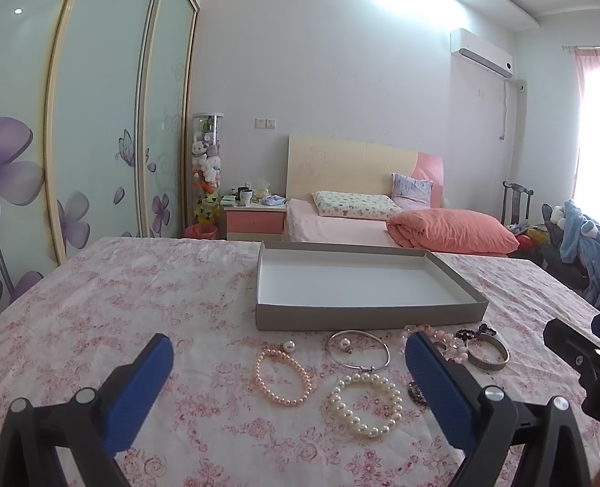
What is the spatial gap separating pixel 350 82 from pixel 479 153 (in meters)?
1.564

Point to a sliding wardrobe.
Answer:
[41,144]

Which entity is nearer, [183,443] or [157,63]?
[183,443]

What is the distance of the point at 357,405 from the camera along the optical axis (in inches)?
8.35

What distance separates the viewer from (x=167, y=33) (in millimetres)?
1330

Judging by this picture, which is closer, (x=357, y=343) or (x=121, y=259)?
(x=357, y=343)

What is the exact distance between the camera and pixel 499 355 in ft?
0.880

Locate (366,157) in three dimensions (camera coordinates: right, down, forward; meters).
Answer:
(0.578, -0.743, 2.302)

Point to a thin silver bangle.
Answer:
(358, 354)

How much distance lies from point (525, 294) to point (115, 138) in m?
1.629

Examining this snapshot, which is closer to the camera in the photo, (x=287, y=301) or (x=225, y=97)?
(x=287, y=301)

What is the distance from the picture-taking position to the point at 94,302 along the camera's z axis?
0.304m

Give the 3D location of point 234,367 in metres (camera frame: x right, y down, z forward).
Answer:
(-0.063, 0.118, 0.245)

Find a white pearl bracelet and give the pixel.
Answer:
[366, 406]

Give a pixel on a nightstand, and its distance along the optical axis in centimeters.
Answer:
[253,223], 208.7 centimeters

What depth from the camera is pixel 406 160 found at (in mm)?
2337

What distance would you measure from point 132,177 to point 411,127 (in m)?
2.297

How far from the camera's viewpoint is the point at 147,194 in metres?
1.498

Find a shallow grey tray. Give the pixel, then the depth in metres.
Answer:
(365,317), 0.309 metres

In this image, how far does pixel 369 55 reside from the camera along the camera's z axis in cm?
204.6

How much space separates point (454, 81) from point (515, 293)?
270.8 cm

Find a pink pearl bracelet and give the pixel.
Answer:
[284,378]

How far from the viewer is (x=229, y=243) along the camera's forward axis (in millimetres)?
560
